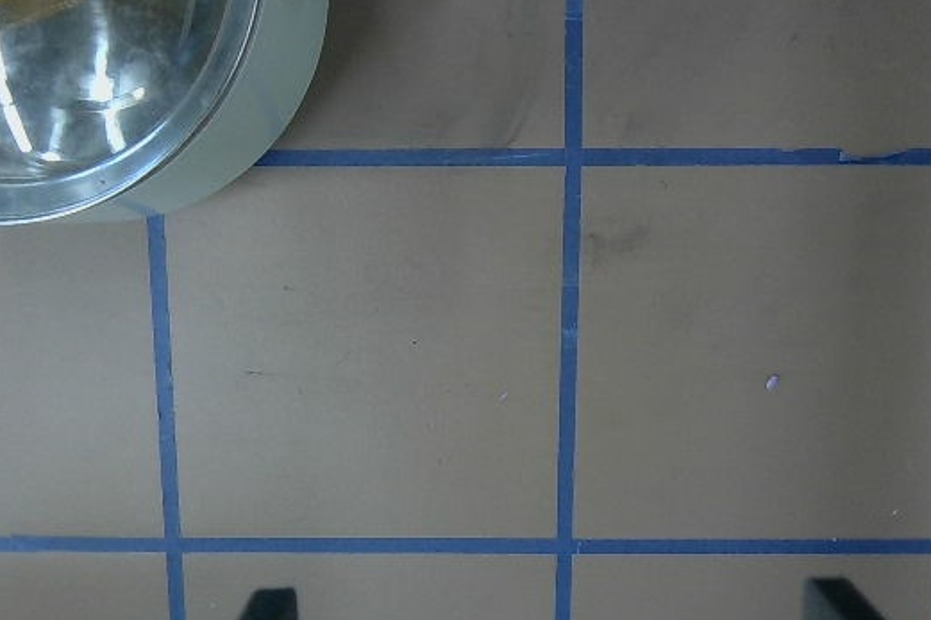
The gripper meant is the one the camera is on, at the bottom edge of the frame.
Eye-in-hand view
In gripper coordinates, the offset from the fingertips to the lid at pixel column 75, row 70 is 22.2 cm left, 14.9 cm up and 27.9 cm forward.
